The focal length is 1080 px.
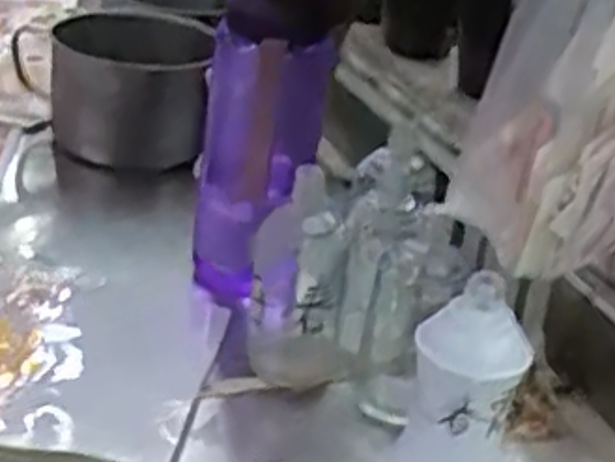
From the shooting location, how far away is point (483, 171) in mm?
479

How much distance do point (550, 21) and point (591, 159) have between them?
0.063 m

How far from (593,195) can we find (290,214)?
0.166 metres

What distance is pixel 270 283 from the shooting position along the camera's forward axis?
1.976ft

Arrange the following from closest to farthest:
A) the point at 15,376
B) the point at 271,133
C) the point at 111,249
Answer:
the point at 15,376, the point at 271,133, the point at 111,249

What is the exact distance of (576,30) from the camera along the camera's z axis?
1.501 ft

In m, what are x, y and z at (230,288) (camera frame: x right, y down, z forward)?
(-0.048, 0.036, 0.674)

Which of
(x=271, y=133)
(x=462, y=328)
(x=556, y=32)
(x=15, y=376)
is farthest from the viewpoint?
(x=271, y=133)

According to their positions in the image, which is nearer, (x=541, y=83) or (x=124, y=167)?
(x=541, y=83)

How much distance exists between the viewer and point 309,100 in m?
0.650

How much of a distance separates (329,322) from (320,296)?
0.060 feet

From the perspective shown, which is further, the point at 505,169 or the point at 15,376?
the point at 15,376

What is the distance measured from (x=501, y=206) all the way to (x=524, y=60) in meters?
0.069

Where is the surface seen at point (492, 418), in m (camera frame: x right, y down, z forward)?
(0.090, 0.091, 0.523)

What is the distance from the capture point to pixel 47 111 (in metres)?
0.842

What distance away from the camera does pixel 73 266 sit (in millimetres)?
685

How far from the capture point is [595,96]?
47.3 cm

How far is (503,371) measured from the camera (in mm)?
506

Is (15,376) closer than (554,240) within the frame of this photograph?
No

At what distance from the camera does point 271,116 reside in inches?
24.91

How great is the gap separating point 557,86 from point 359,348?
0.683 feet

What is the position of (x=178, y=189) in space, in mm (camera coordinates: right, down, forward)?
(-95, -30, 793)

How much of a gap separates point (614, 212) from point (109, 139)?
0.400 meters
